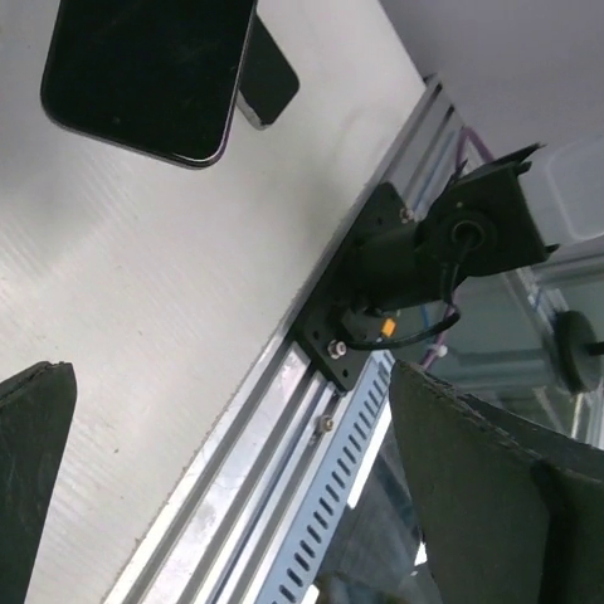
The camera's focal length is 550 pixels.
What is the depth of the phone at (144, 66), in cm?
19.7
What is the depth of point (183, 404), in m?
0.313
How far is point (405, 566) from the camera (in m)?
0.427
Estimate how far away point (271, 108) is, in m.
0.398
